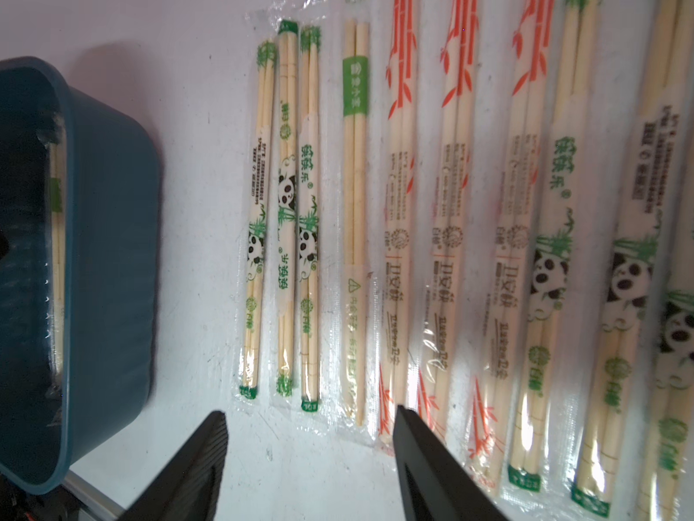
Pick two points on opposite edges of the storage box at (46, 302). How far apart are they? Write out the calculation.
True size ≈ 22.8 cm
Edges: (42, 491), (53, 65)
Apparent size = √((53 − 42)² + (491 − 65)²) = 426 px
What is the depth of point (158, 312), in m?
0.219
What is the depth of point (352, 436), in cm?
16.4
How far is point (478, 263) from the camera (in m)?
0.137
